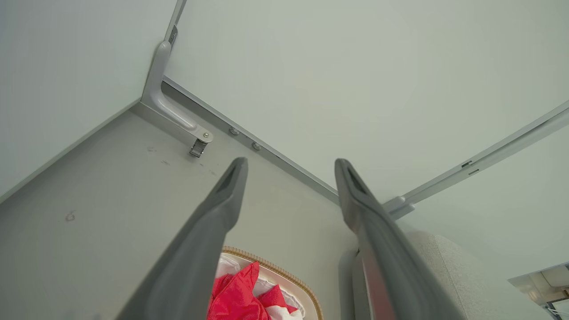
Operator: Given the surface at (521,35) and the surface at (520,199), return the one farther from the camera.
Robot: surface at (520,199)
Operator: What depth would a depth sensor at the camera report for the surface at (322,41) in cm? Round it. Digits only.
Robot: 54
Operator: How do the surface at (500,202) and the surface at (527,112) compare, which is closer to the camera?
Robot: surface at (527,112)
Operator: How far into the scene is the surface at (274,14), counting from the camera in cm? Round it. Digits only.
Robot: 51
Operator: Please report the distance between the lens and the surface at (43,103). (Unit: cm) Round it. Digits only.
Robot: 27
